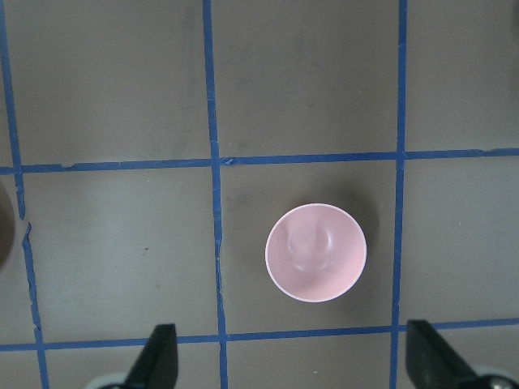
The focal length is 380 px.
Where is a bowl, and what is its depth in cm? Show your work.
Position in the image: (316, 250)
Opposite edges: (265, 252), (366, 252)
Span in the image = 366 - 265 = 101 px
True span ~ 11.9 cm
Distance from the camera = focal length * true span / span in the image = 380 * 11.9 / 101 = 44.8 cm
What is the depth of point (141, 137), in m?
0.462
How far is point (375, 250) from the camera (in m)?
0.500
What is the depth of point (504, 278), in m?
0.513
